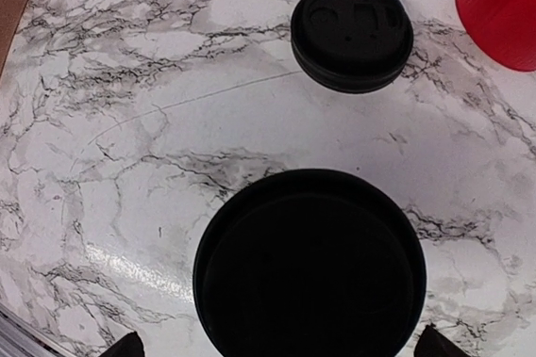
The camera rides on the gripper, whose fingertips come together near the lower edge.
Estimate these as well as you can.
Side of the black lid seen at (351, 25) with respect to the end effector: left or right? right
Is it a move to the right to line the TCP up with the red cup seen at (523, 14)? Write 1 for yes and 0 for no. 1
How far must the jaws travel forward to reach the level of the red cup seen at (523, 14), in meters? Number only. 0.121
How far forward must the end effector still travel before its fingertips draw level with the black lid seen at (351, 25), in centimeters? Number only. 16.0
